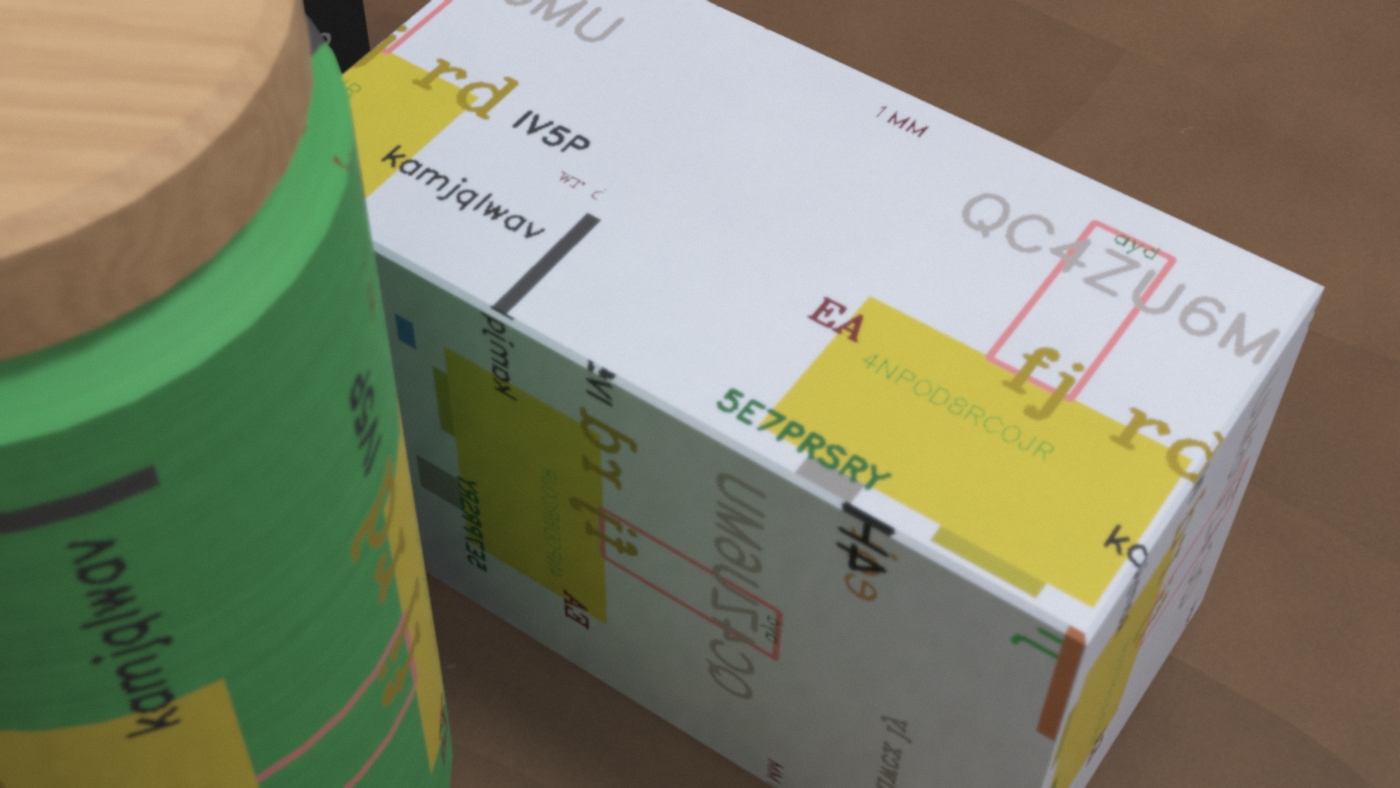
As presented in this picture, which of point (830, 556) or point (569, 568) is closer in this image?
point (830, 556)

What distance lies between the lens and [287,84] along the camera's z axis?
172 millimetres

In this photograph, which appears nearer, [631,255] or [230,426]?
[230,426]

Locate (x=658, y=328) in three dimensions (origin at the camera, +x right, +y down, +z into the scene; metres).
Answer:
(-0.005, -0.008, 0.242)

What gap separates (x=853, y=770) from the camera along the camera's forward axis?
0.266 m

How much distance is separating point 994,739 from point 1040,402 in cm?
4.1

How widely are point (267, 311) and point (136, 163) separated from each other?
21 millimetres

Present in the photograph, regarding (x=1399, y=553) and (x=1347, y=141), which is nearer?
(x=1399, y=553)

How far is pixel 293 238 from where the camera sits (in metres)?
0.177

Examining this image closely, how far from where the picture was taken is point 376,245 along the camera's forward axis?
250 millimetres

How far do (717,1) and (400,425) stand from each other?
0.189 m

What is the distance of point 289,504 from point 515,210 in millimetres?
72

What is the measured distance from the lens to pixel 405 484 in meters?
0.227

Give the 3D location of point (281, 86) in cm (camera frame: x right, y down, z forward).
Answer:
(-3.6, -2.6, 17.0)

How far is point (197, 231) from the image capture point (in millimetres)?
165

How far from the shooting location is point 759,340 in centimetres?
24.1

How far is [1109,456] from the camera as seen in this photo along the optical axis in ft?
0.756
